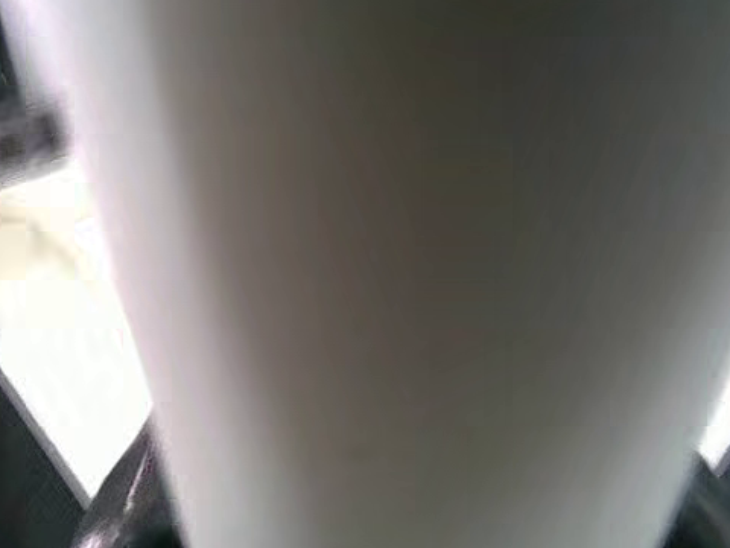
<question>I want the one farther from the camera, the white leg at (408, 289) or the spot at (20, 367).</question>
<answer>spot at (20, 367)</answer>
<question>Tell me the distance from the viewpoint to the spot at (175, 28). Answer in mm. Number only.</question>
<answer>40</answer>
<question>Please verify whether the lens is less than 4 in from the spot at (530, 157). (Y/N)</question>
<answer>Y</answer>
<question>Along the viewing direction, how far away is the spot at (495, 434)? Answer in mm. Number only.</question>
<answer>52</answer>
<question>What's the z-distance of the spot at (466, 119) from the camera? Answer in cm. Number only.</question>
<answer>4.0</answer>
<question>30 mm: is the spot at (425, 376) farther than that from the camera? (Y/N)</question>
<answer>Y</answer>
